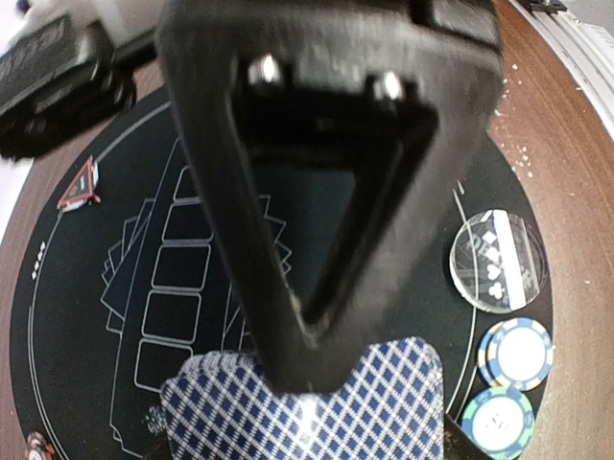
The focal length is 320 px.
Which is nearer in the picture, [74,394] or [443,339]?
[443,339]

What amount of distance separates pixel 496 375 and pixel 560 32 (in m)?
0.392

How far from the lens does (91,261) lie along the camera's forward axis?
23.5cm

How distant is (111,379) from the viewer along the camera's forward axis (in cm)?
18.6

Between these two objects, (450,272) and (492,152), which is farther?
(492,152)

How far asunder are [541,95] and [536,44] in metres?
0.096

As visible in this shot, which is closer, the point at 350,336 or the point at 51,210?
the point at 350,336

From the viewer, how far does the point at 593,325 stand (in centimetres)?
14.2

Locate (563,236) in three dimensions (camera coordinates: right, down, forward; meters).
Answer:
(0.162, -0.002, 0.168)

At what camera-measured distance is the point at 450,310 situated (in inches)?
6.51

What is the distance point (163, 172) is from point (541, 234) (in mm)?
294

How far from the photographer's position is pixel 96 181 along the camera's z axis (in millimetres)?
272

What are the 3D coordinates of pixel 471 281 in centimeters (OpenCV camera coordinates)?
(8.7, 2.3, 16.6)

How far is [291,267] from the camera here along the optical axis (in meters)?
0.195

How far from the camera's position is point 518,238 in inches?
6.64

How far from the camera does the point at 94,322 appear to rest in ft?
0.684

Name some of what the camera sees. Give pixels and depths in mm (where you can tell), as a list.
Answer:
- red triangle marker (79, 186): 267 mm
- clear round button (497, 261)

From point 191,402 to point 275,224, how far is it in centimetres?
16.2
